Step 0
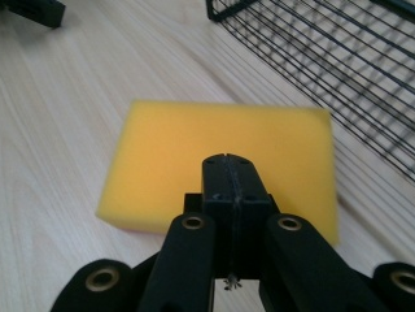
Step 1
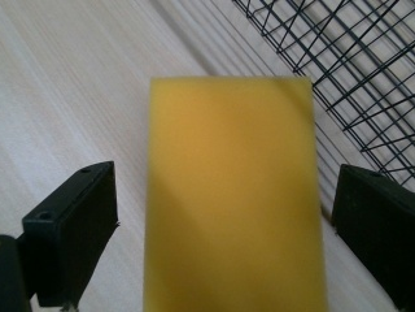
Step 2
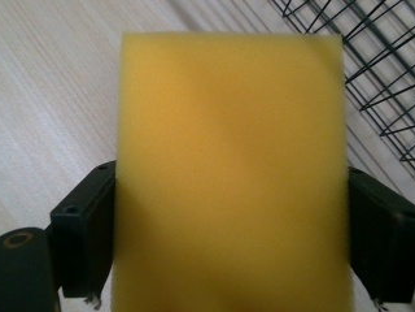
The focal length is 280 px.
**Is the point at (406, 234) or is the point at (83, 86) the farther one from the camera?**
point at (83, 86)

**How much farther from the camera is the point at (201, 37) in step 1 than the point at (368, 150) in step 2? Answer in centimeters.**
3.2

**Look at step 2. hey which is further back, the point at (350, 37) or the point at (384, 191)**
point at (350, 37)

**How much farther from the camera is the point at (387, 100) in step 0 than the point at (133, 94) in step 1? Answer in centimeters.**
2.8

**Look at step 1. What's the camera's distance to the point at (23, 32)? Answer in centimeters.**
15.4

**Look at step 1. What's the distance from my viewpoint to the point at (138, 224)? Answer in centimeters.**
13.8

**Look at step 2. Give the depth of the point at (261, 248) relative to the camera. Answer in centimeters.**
7.9

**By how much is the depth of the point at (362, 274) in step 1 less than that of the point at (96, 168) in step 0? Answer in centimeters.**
4.3

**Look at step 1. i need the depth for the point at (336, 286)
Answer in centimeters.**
13.4

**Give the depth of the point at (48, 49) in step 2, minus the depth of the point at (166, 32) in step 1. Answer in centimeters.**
-3.0

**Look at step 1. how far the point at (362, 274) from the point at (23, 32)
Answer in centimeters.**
21.8

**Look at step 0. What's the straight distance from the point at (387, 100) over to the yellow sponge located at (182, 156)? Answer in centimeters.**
13.3

